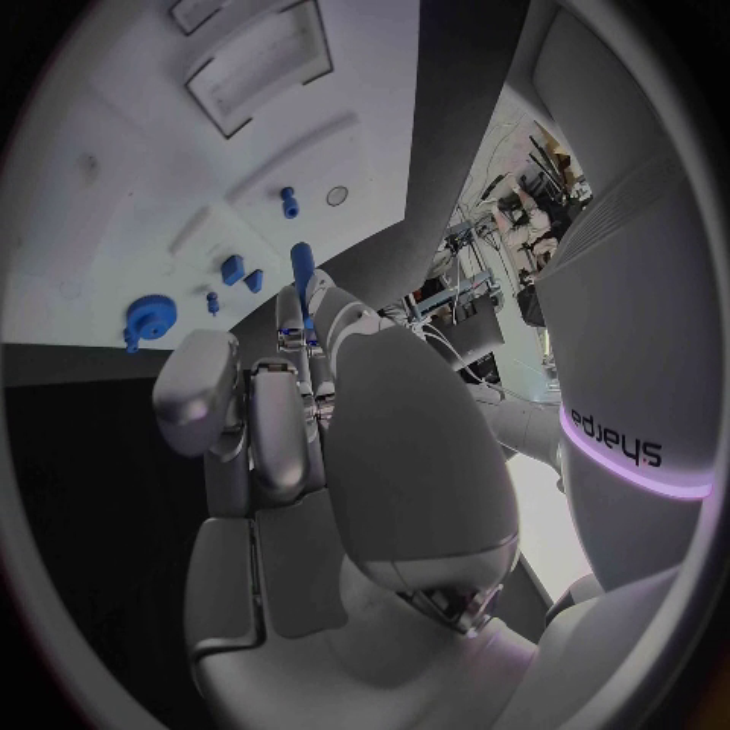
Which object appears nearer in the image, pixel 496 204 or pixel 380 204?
pixel 380 204

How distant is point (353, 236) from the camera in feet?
0.82

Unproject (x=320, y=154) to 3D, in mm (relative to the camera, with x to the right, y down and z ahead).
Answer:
(-30, -127, 122)

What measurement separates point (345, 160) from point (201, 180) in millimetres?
112

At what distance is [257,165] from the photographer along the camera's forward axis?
0.11 metres

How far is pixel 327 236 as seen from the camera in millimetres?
223

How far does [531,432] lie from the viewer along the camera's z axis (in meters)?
0.33

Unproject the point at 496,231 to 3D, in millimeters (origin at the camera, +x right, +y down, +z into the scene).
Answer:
(2030, -1566, 2389)

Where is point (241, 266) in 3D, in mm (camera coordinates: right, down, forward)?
(-116, -76, 172)

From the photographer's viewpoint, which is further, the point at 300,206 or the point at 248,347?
the point at 248,347

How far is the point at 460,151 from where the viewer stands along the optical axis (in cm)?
16.9

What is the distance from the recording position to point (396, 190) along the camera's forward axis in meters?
0.20

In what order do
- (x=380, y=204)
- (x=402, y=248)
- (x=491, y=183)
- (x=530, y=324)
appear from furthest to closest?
(x=530, y=324) > (x=491, y=183) > (x=402, y=248) > (x=380, y=204)

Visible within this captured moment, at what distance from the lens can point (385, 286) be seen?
19.63 inches

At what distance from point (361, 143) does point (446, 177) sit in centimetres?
14.3

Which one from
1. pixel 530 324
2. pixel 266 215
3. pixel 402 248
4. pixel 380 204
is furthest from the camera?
pixel 530 324

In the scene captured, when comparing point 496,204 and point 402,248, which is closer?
point 402,248

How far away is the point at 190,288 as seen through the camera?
0.17 meters

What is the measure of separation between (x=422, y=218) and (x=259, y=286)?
0.818 ft

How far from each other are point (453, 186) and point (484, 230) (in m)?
3.04

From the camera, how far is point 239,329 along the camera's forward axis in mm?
321

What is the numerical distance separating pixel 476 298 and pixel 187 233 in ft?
5.27

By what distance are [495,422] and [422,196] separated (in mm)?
402
